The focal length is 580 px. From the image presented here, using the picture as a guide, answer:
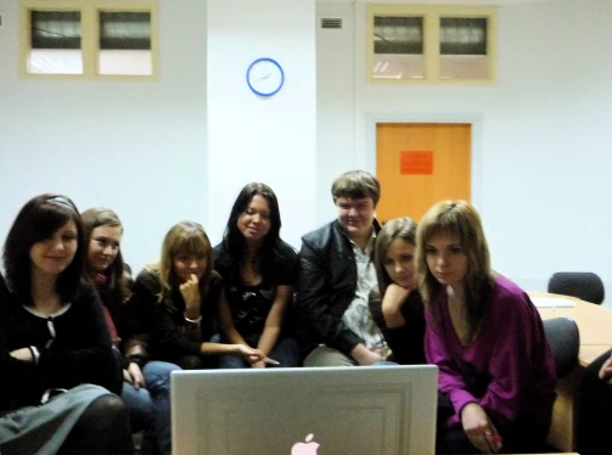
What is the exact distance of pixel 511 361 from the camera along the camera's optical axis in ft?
5.61

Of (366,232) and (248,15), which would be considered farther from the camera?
(248,15)

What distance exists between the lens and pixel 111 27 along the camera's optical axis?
16.7ft

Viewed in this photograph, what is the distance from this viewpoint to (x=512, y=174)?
512cm

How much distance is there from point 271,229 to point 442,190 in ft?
9.23

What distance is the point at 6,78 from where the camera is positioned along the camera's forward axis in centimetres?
499

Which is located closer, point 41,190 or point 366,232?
point 366,232

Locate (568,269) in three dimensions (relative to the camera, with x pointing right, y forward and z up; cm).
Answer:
(233, 506, -37)

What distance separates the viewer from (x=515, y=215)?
513 cm

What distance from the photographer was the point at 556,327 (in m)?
2.18

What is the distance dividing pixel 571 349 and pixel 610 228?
317 cm

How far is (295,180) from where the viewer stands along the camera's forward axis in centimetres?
431

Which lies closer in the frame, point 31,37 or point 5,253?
point 5,253

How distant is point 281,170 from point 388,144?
128cm

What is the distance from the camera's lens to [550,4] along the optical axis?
4.99 metres

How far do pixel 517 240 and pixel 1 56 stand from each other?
4.73 m

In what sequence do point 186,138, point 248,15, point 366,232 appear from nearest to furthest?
point 366,232, point 248,15, point 186,138

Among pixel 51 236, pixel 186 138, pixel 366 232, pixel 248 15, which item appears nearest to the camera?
pixel 51 236

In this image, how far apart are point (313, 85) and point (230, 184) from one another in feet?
3.14

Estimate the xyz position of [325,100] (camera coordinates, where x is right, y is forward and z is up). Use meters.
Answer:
(0.17, 5.08, 1.11)

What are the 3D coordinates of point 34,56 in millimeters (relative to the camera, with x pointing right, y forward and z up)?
(-2325, 5072, 1467)

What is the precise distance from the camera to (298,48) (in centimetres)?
432

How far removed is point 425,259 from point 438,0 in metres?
3.82
